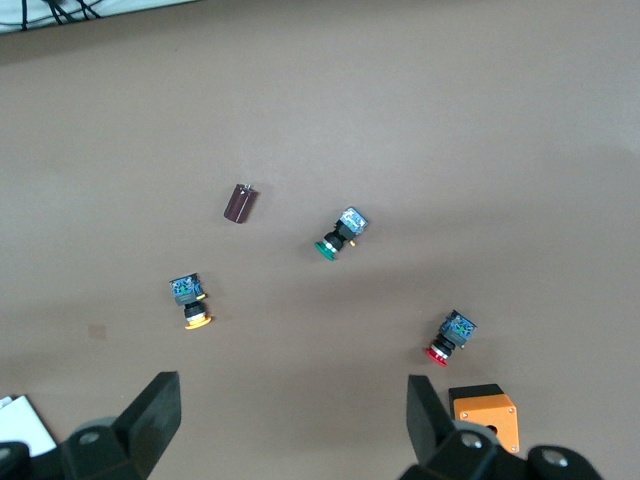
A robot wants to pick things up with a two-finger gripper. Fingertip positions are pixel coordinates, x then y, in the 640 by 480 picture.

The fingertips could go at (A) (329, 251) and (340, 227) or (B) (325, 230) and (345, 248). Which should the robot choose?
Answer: B

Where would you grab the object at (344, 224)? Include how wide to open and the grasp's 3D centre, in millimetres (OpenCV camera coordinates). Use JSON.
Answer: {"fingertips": [[328, 220], [359, 248]], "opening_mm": 59, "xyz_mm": [30, -10, 561]}

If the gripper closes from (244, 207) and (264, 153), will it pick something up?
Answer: No

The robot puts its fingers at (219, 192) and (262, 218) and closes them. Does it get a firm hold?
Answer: Yes

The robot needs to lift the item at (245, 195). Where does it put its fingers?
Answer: [[226, 196], [257, 210]]

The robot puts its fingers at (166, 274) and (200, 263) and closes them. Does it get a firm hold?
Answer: No

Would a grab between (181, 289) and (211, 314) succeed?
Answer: No

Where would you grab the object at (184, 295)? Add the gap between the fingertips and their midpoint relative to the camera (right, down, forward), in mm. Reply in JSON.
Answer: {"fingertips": [[179, 308], [213, 295]], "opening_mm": 59, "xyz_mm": [-193, 92, 590]}

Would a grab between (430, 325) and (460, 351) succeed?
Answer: Yes

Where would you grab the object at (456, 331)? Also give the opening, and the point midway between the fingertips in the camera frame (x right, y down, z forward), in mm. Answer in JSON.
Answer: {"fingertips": [[426, 356], [463, 310]], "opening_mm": 89, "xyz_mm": [181, 136, 572]}

